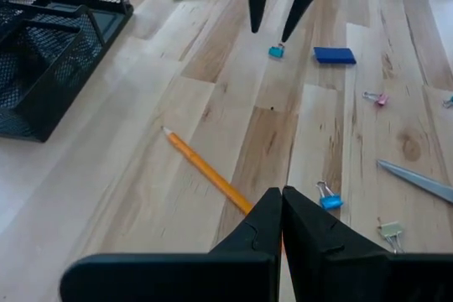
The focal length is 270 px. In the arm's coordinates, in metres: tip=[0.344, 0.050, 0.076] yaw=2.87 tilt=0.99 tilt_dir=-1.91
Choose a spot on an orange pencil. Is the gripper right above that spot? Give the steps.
Orange pencil: pixel (206, 171)
Where the gripper would land: (263, 260)
Offset right in the picture ≈ -0.044 m
Offset up in the picture ≈ 0.065 m
Picture right, in the arm's axes = (cos(yaw), sin(yaw)) = (cos(2.87), sin(2.87)) = (-0.963, 0.268)
Picture up, in the arm's axes = (-sin(yaw), cos(yaw)) = (-0.268, -0.963)
Move = offset right × picture right + offset up × picture up = -0.044 × (-0.963, 0.268) + 0.065 × (-0.268, -0.963) = (0.025, -0.074) m
Goal = tip + move = (0.344, 0.050) + (0.025, -0.074) = (0.369, -0.024) m
Distance to move = √(0.025² + (-0.074)²) = 0.078 m
Lined up (within 0.02 m)? 0.078 ≥ 0.02, so no
